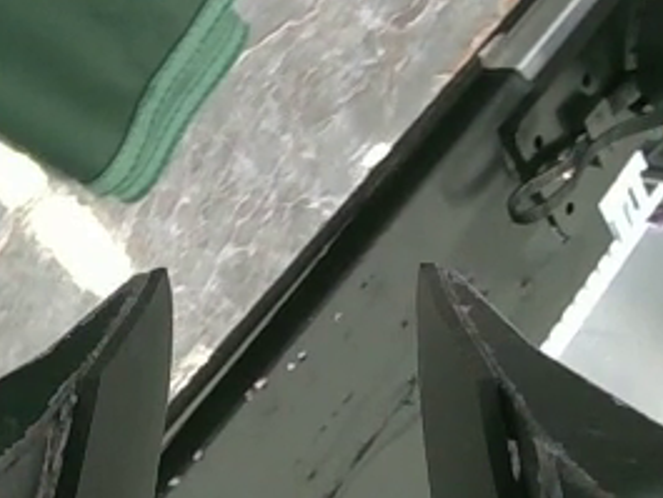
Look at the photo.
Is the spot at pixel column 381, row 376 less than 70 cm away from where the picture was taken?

yes

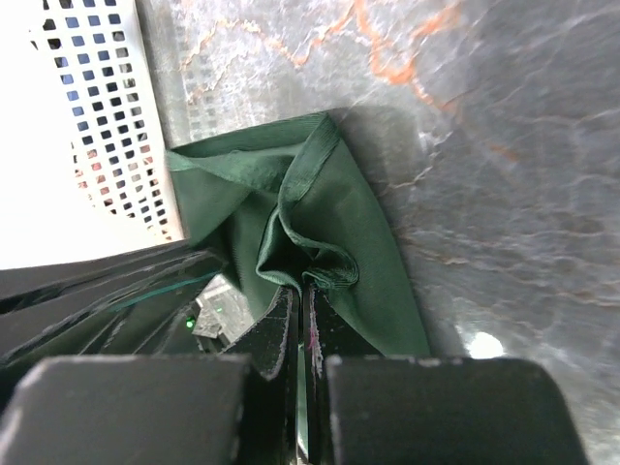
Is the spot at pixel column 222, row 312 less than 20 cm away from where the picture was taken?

no

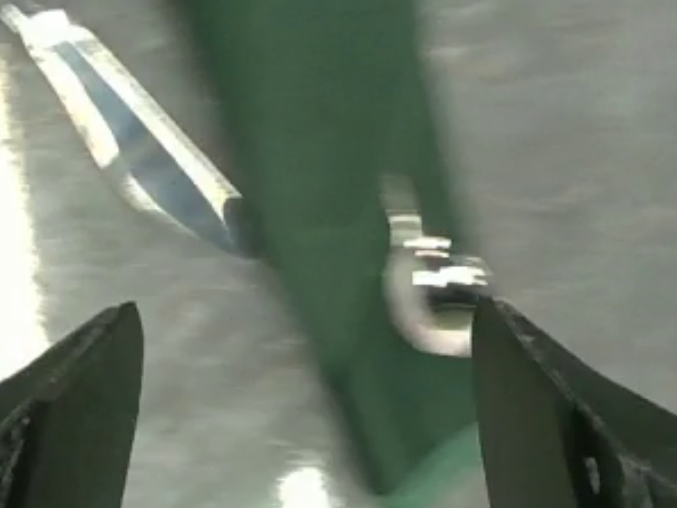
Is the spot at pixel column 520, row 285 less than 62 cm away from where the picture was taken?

yes

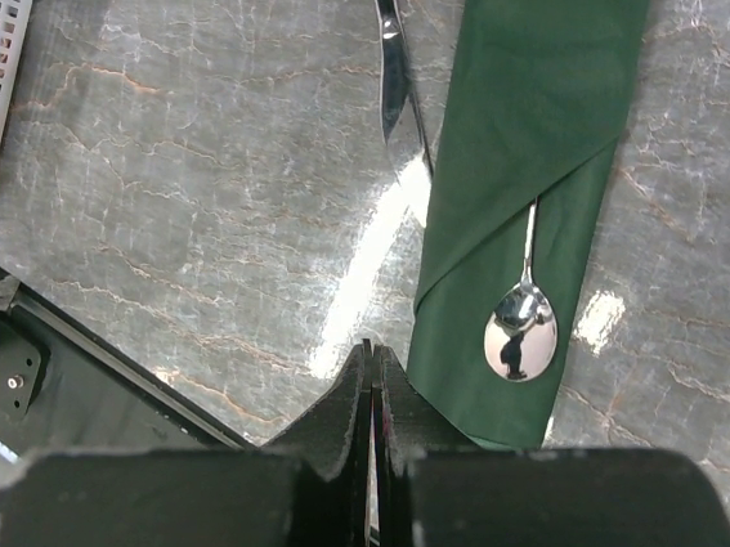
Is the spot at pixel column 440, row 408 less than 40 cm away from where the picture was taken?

yes

